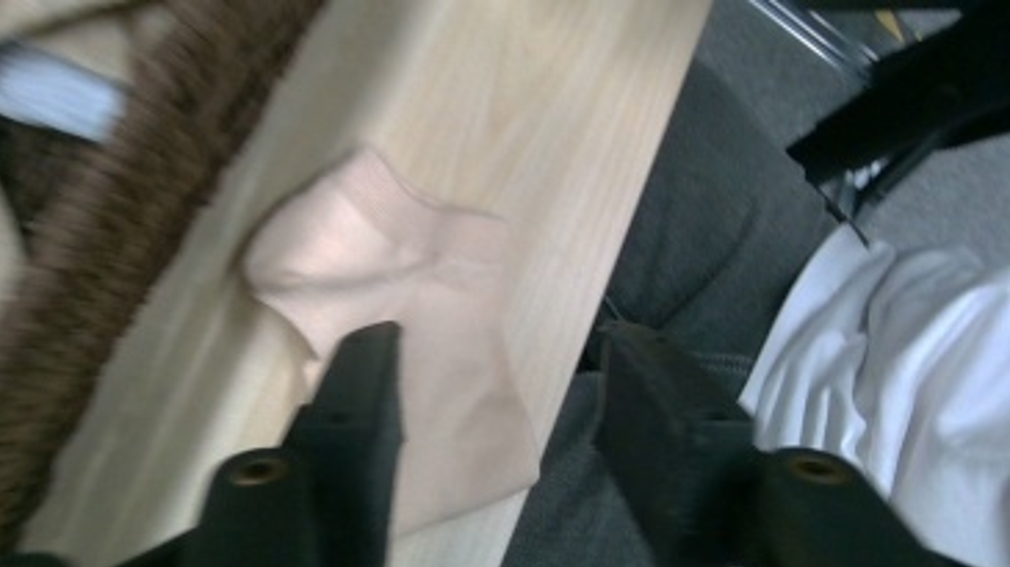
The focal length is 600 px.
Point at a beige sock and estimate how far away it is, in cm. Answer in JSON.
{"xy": [366, 255], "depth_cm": 21.5}
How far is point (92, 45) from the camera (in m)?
0.168
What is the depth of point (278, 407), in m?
0.203
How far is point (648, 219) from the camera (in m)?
0.365
